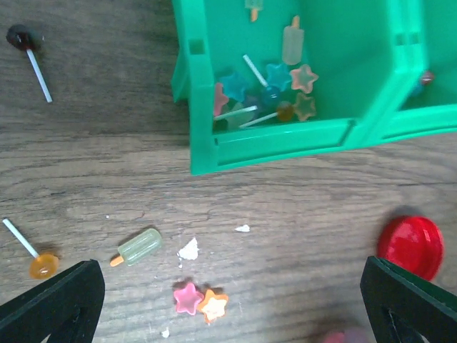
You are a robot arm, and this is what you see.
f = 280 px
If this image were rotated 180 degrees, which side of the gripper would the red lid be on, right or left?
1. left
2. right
1.

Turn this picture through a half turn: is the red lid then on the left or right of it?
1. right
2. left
2.

